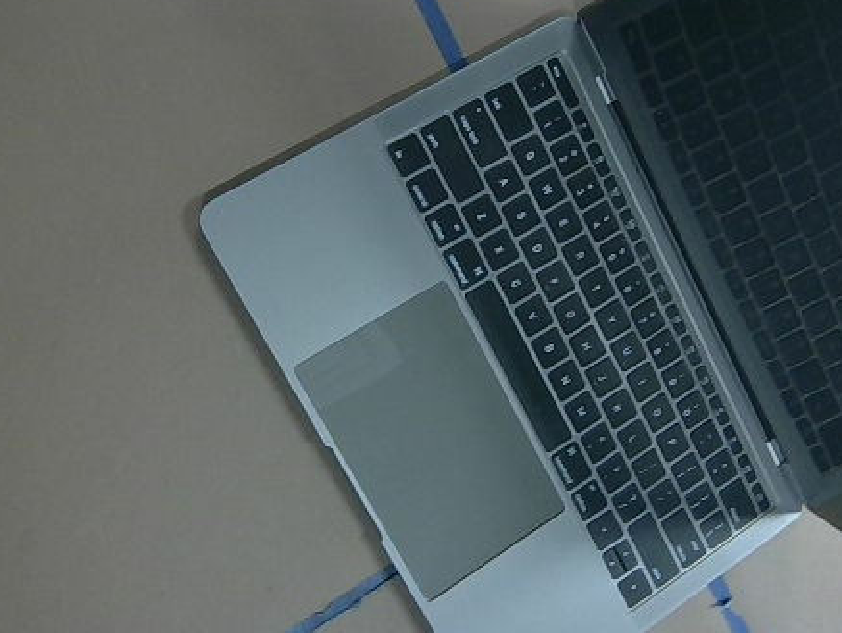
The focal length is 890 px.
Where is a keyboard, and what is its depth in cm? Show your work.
Position in the image: (518, 197)
Endpoints: (470, 102), (707, 553)
Span in pixels = √((707 - 470)² + (553 - 102)²) = 509 px
Actual span ≈ 27.5 cm
Distance from the camera = focal length × actual span / span in pixels = 890 × 27.5 / 509 = 48.1 cm
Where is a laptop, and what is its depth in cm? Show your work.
Position in the image: (627, 293)
Endpoints: (510, 43), (765, 542)
Span in pixels = √((765 - 510)² + (542 - 43)²) = 560 px
Actual span ≈ 30.7 cm
Distance from the camera = focal length × actual span / span in pixels = 890 × 30.7 / 560 = 48.8 cm
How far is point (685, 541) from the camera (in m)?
0.486
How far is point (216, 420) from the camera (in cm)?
41.4
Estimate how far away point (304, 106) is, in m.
0.419
